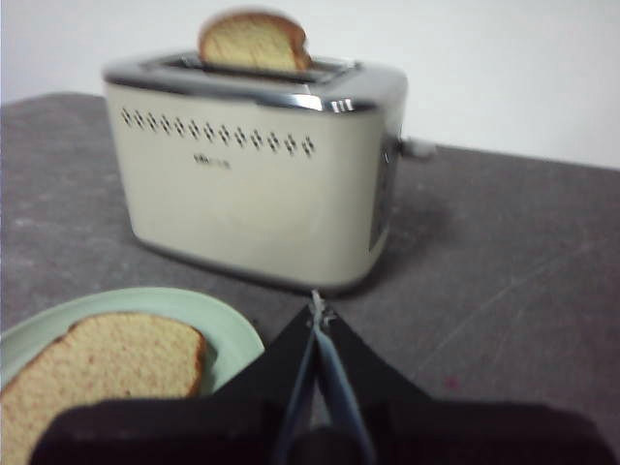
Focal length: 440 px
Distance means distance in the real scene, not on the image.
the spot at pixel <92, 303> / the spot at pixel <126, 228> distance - 15.6 centimetres
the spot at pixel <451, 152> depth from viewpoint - 72.4 centimetres
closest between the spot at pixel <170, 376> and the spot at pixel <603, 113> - The spot at pixel <170, 376>
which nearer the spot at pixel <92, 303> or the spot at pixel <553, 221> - The spot at pixel <92, 303>
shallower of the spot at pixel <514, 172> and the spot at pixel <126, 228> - The spot at pixel <126, 228>
